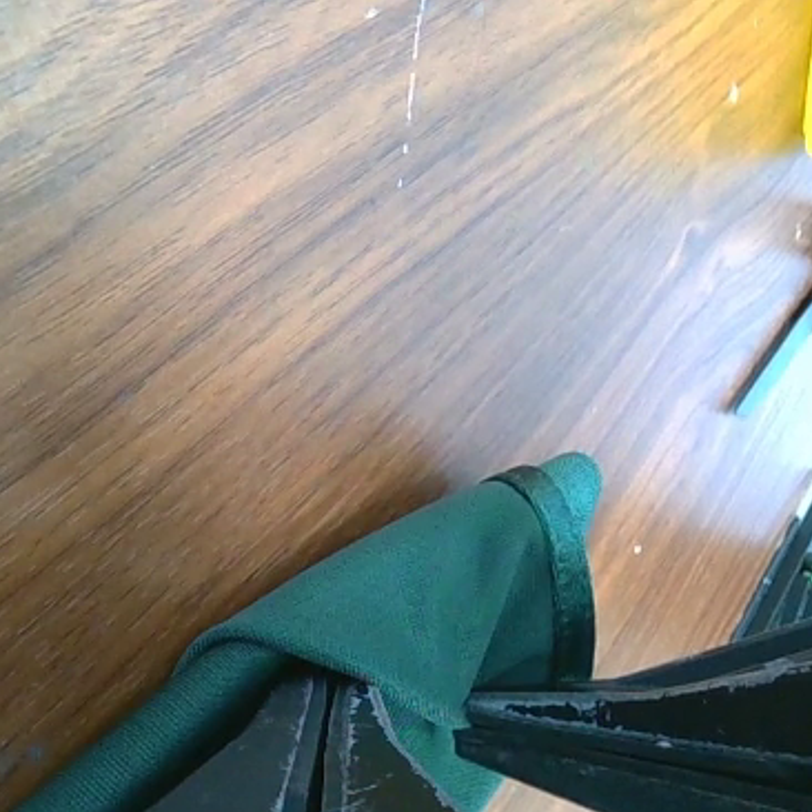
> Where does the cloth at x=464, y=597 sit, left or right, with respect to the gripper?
right
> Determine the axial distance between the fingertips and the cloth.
approx. 1.1 cm
